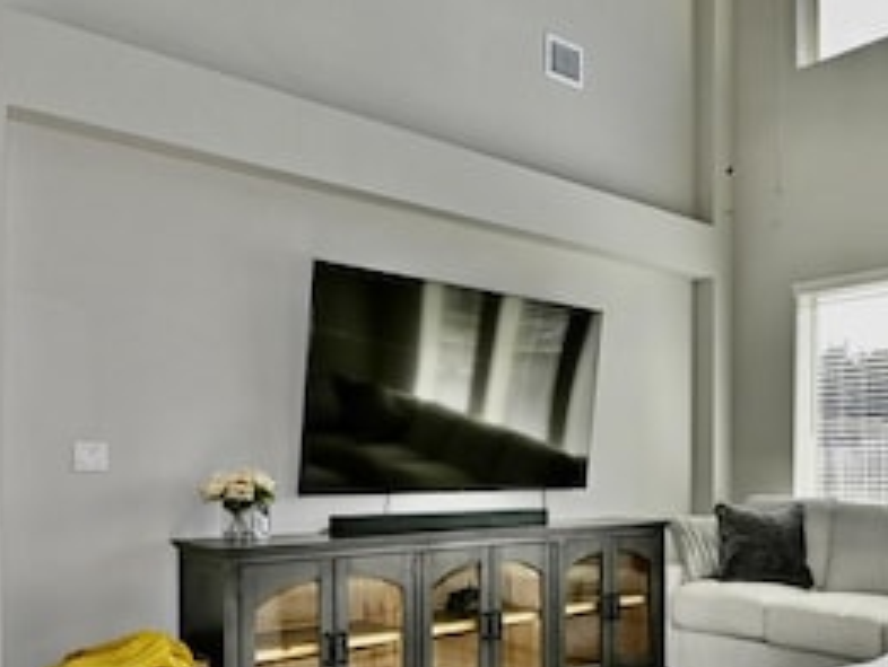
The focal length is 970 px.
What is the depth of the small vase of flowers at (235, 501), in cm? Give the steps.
Edge pixels: (203, 495), (276, 495)
Real size ~ 28.3 cm
Apparent size = 276 - 203 = 73 px
Depth = focal length * real size / apparent size = 970 * 28.3 / 73 = 376.0 cm
